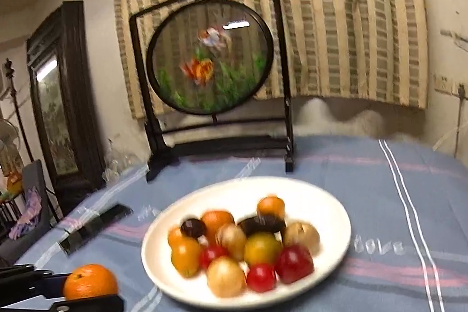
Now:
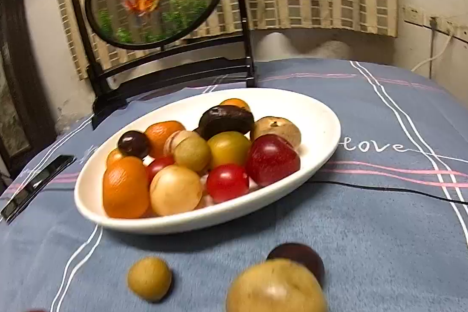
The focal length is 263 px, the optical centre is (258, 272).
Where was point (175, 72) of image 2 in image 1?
[224, 142]
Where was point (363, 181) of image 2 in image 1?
[362, 280]
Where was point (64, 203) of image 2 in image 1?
[124, 256]
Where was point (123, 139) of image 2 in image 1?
[185, 224]
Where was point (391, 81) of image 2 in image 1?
[411, 167]
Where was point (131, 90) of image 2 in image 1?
[183, 150]
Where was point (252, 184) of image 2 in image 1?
[278, 282]
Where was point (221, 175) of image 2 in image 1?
[258, 272]
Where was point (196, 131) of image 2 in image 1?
[241, 227]
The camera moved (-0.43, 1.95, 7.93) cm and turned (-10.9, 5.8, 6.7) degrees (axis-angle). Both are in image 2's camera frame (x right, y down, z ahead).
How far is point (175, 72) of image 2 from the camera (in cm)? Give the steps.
Same point in image 1: (224, 142)
Lens distortion: too large to triangulate
Estimated depth: about 40.1 cm
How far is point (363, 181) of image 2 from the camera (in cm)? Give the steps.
Same point in image 1: (362, 280)
Lens distortion: too large to triangulate
Estimated depth: about 18.7 cm
